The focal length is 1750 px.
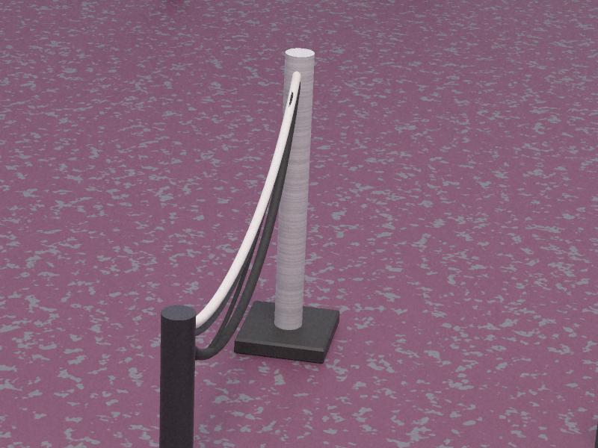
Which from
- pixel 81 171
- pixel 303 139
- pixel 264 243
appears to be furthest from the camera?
pixel 81 171

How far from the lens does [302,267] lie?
153.1 centimetres

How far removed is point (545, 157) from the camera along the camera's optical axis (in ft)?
6.62

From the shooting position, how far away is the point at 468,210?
73.25 inches

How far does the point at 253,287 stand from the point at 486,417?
0.792 ft

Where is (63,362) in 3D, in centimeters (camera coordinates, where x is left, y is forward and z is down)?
(20.3, 150.7, 11.9)

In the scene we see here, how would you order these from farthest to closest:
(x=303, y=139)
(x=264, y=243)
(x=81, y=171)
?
(x=81, y=171)
(x=303, y=139)
(x=264, y=243)

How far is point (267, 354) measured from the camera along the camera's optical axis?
1529mm

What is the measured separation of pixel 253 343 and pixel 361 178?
45.0 cm

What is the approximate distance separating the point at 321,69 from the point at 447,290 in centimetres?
67.4

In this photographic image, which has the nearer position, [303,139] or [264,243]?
[264,243]

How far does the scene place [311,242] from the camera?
1.77 meters

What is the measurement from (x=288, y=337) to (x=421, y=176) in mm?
461

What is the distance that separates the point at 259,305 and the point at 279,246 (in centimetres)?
8.9

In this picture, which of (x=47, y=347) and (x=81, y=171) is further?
(x=81, y=171)

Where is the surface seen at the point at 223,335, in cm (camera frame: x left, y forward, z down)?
(5.4, 126.6, 8.1)

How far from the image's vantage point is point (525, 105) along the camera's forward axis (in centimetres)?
218.6

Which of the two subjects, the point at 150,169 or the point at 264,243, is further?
the point at 150,169

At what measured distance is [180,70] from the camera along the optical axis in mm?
2258

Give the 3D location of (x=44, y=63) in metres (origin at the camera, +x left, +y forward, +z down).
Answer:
(0.328, 2.263, -0.208)

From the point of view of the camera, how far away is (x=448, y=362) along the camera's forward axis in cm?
153.7

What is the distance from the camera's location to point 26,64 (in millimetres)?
2254

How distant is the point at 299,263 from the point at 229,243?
0.24 m
